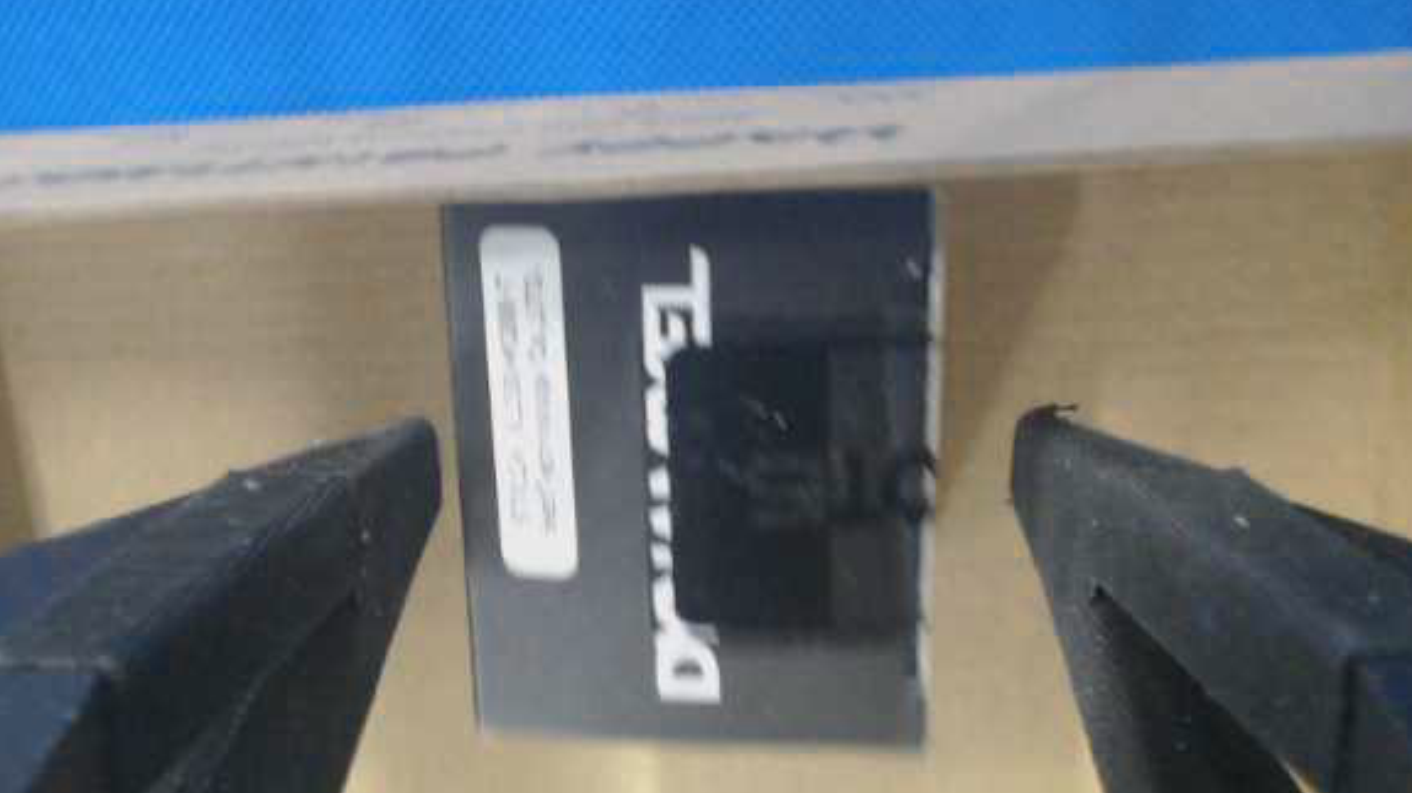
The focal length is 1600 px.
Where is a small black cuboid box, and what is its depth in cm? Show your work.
Pixel: (696, 376)
Edges: (460, 478), (934, 467)
Size in pixels = sqrt((934 - 460)^2 + (478 - 467)^2) = 474 px
Real size ≈ 4.6 cm
Depth = focal length * real size / size in pixels = 1600 * 4.6 / 474 = 15.5 cm
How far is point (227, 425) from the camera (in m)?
0.22
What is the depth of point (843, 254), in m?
0.15
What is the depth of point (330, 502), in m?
0.12
